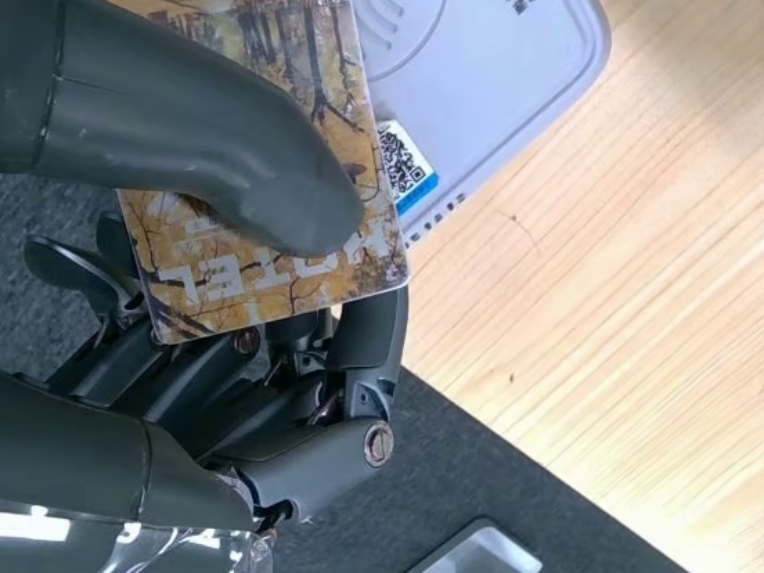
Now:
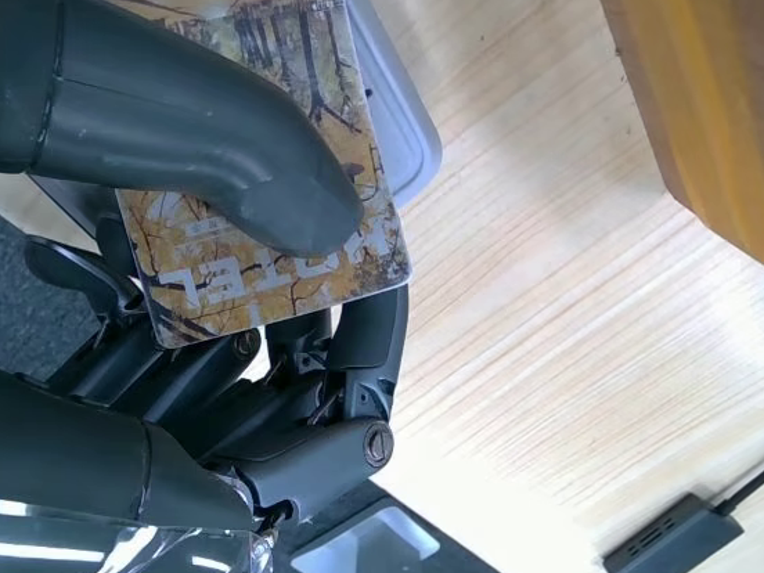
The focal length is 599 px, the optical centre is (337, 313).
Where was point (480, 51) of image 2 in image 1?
out of view
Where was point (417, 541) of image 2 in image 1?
[517, 562]
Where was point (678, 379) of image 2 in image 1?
out of view
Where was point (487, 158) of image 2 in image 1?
[637, 61]
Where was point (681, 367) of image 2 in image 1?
out of view
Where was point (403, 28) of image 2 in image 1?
out of view
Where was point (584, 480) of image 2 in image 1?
[755, 436]
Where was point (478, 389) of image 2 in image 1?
[635, 335]
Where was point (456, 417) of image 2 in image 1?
[612, 370]
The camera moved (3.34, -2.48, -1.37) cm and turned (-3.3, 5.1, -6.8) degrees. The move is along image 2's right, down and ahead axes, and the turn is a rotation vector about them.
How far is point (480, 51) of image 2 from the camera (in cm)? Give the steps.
In image 1: out of view, so can't triangulate
Depth by eye ≈ 17.2 cm
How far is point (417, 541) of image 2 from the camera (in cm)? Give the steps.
In image 1: (517, 562)
Lens distortion: small
Corrected for the turn = (517, 562) rotated by (3.3, -5.1, 6.8) degrees = (430, 534)
Shift in x = 430 − 417 = 13 px
Pixels from centre = 430 − 337 = 93 px
Depth = (focal length × move right − pixels from centre × move ahead) / shift = (599 × 3.34 − 93 × (-1.37)) / 13 = (2000.66 − (-127.41)) / 13 = 2128.07 / 13 = 163.7 cm
